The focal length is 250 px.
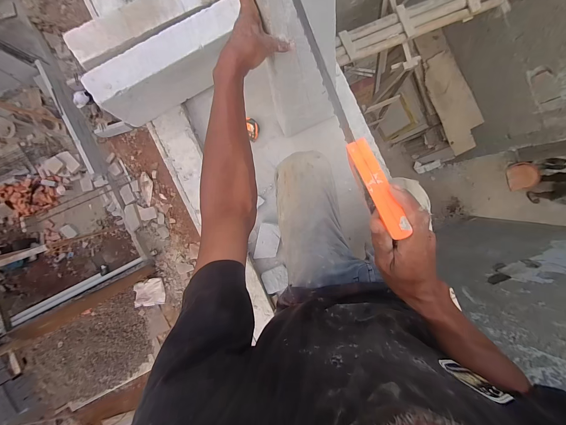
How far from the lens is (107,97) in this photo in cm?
58.8

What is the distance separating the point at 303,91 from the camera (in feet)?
1.948

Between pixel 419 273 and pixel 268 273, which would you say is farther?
pixel 268 273

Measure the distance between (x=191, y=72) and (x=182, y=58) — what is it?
0.164 feet

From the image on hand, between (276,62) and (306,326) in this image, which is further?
(276,62)

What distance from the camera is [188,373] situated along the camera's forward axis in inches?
7.79

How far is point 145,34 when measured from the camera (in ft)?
1.949

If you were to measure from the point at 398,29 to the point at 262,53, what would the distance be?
2267mm

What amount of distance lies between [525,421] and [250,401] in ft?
0.841

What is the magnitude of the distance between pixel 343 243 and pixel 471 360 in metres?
0.293

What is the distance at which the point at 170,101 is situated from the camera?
2.444 ft

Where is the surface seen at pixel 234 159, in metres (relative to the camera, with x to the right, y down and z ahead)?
(-0.067, -0.073, 0.343)

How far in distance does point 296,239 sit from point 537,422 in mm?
397

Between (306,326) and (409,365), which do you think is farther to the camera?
(306,326)

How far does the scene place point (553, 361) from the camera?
5.174 ft

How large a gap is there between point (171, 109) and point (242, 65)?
517 millimetres

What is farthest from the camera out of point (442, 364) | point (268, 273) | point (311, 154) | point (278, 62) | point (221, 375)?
point (268, 273)

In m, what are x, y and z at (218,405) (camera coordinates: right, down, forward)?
(-0.049, 0.148, 0.191)

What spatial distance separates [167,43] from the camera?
0.592 m

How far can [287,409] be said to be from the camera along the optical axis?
19.9cm

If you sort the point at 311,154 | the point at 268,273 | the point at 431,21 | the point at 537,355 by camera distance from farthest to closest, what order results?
the point at 431,21
the point at 537,355
the point at 268,273
the point at 311,154

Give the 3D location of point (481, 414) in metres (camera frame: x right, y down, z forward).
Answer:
(0.173, 0.176, 0.219)

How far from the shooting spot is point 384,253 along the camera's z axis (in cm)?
28.9
